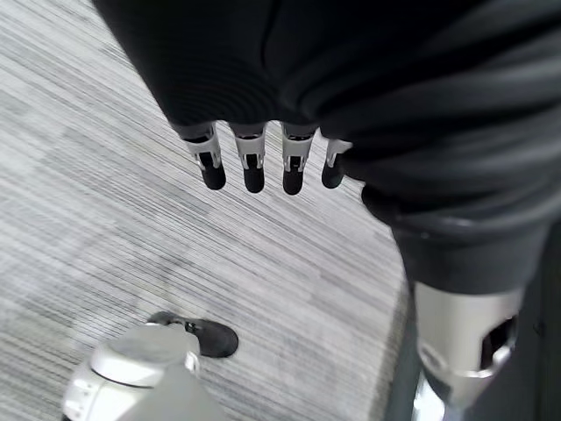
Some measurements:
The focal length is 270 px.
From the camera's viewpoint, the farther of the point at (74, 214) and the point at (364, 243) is the point at (364, 243).
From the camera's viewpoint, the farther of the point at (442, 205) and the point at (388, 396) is the point at (388, 396).
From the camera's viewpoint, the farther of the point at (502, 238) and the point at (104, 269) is the point at (104, 269).
